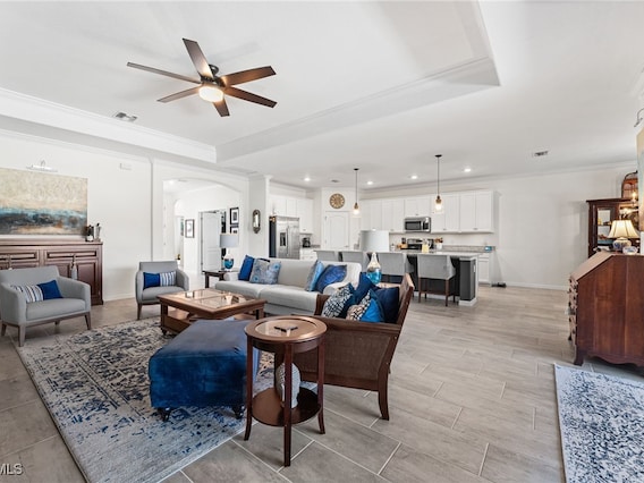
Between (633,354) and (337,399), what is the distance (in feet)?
8.79

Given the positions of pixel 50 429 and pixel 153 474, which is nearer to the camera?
pixel 153 474

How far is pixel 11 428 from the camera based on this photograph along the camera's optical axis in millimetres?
1808

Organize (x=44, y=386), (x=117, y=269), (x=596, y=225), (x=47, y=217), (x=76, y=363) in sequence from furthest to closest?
(x=596, y=225), (x=117, y=269), (x=47, y=217), (x=76, y=363), (x=44, y=386)

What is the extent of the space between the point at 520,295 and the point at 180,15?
7176mm

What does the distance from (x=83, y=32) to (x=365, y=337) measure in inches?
136

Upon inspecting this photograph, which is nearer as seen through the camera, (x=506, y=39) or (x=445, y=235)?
(x=506, y=39)

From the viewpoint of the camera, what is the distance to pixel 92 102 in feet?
12.9

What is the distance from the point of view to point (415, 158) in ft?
19.8

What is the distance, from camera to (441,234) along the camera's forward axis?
28.3ft

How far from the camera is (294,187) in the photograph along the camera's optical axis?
930 cm

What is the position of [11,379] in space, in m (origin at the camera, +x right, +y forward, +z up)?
(-2.53, 2.41, -1.12)

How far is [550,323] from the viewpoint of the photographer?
4433 mm

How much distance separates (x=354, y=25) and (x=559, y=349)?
381cm

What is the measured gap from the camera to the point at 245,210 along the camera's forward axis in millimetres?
7716

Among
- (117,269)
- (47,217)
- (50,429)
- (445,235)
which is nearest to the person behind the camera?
(50,429)

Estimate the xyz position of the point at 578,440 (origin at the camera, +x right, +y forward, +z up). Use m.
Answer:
(1.50, 1.90, -1.17)

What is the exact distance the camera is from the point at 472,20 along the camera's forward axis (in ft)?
8.10

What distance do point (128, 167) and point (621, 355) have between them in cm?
720

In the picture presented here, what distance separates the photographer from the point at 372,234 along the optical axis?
355 cm

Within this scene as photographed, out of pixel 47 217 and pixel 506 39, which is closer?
pixel 506 39

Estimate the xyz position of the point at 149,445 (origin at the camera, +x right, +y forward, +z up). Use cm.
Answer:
(-98, 171, -115)

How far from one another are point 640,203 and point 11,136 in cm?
792
